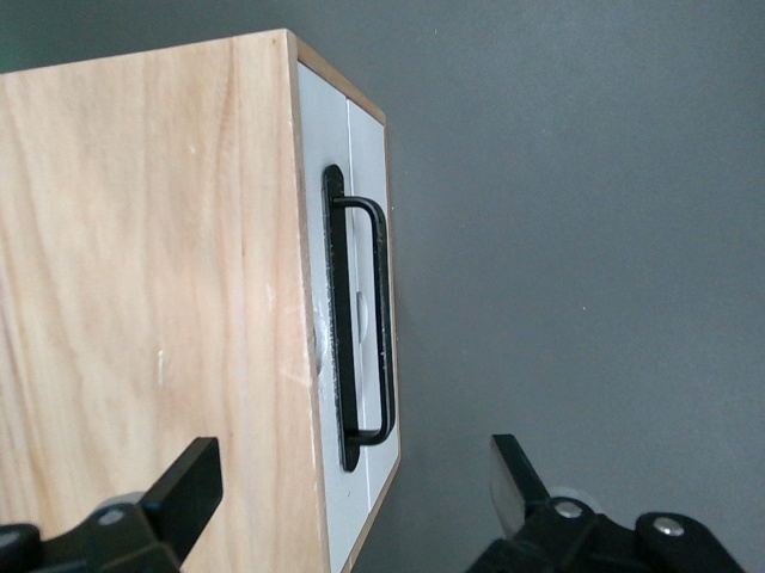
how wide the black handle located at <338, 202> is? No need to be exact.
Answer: 4 centimeters
